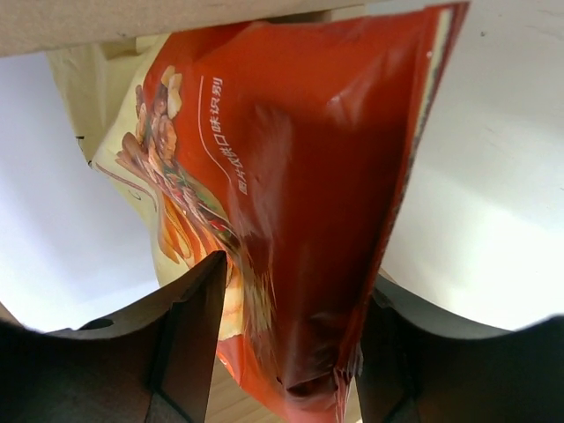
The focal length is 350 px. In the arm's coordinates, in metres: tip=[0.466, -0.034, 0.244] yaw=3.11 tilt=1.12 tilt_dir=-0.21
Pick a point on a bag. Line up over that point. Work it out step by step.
Bag: at (257, 141)
Going straight down, the gripper lands at: (281, 260)
Error right in the image ≈ 0.016 m, after correcting for the viewing angle (in raw pixels, the point is left of the landing spot)
Error up in the image ≈ 0.068 m
Image right, in the arm's axes = (cos(yaw), sin(yaw)) = (cos(3.11), sin(3.11)) = (-1.000, 0.032)
Image up, in the arm's axes = (-sin(yaw), cos(yaw)) = (-0.032, -1.000)
Move = error right × image right + error up × image up = 0.016 × (-1.000, 0.032) + 0.068 × (-0.032, -1.000) = (-0.018, -0.067) m
Target = tip + move = (0.466, -0.034) + (-0.018, -0.067) = (0.448, -0.101) m
Length of the move = √((-0.018)² + (-0.067)²) = 0.069 m
Lined up before the move (within 0.02 m)? 0.069 ≥ 0.02, so no
